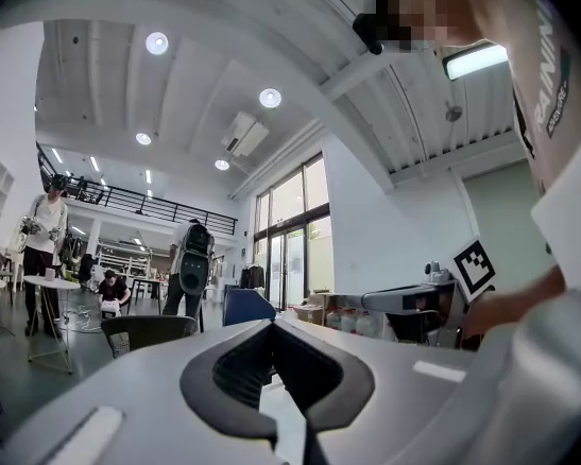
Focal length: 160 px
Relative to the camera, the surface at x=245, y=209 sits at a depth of 21.1 feet.
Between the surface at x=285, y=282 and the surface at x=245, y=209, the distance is 11.7 feet.
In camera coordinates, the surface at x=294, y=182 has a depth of 16.6 feet.
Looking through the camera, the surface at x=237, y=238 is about 20.9 feet away.
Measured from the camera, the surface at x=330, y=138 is 12.6 feet away.
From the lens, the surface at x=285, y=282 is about 14.5 feet away.
